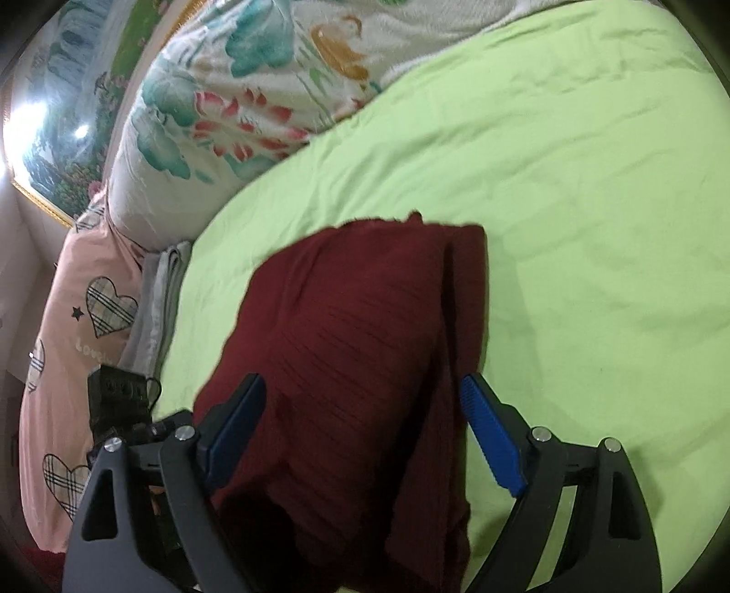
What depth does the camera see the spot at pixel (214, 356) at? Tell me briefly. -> The camera sees the spot at pixel (214, 356) at a depth of 390 millimeters.
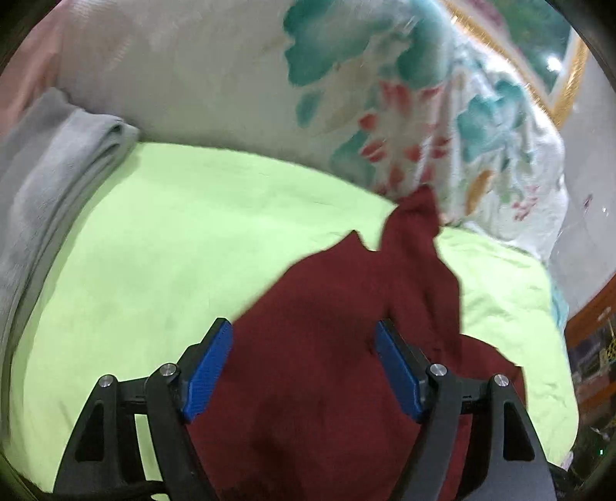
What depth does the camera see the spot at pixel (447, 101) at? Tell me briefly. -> The camera sees the spot at pixel (447, 101) at a depth of 246 millimeters.
